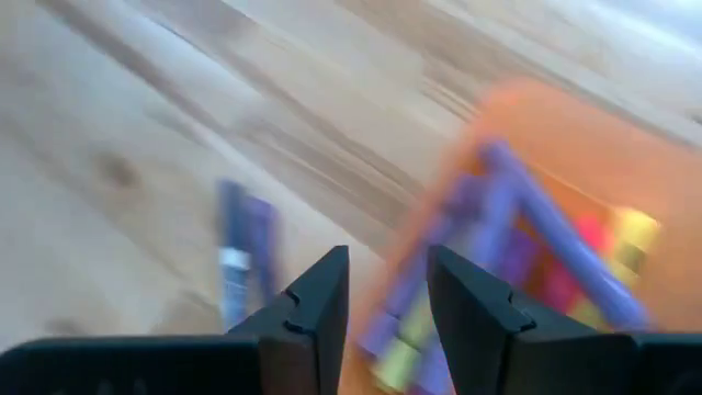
| the purple marker located at (608, 292) horizontal offset from tool tip | 0.12 metres to the right |
| in-hand camera vertical offset from the tool axis to the purple marker located at (608, 292) | 0.05 metres down |
| approach-axis distance from fingertips to the purple marker located at (608, 292) | 0.06 metres |
